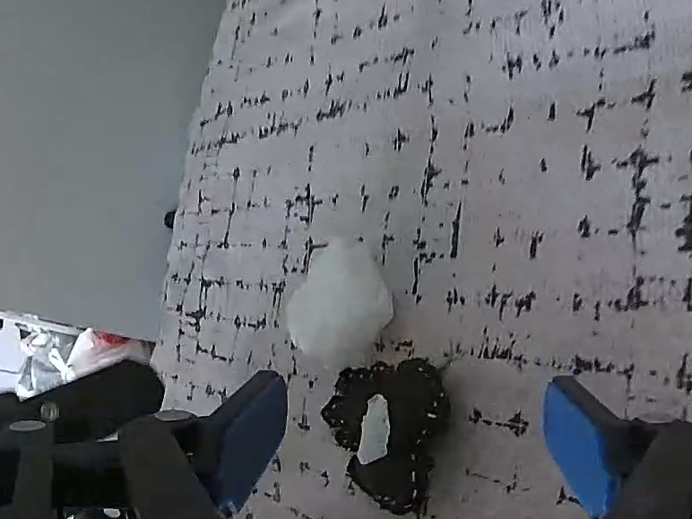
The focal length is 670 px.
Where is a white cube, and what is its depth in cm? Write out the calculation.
Position in the image: (341, 307)
Endpoints: (305, 360), (372, 254)
Apparent size = √((372 - 305)² + (360 - 254)²) = 125 px
Actual size ≈ 5.0 cm
Distance = focal length × actual size / apparent size = 670 × 5.0 / 125 = 26.8 cm
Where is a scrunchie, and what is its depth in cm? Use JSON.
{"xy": [390, 437], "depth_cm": 22.2}
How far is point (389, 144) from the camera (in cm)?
28.7
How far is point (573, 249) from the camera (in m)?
0.21
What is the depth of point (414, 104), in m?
0.28
